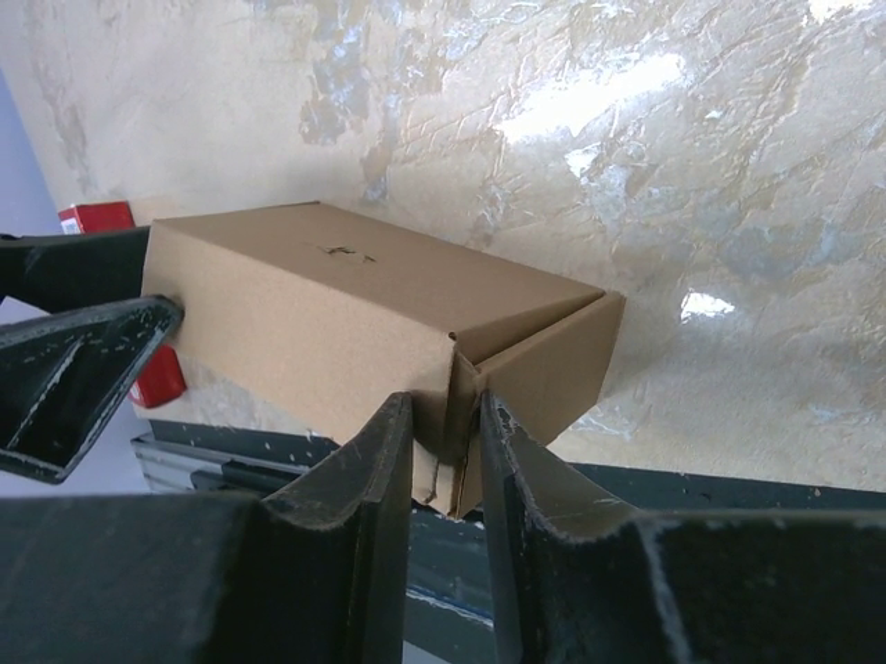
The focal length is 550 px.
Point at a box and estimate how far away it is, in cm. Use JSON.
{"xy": [334, 296], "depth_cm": 16.2}
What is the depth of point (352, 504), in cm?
7.5
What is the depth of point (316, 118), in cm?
28.1
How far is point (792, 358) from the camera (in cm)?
17.2
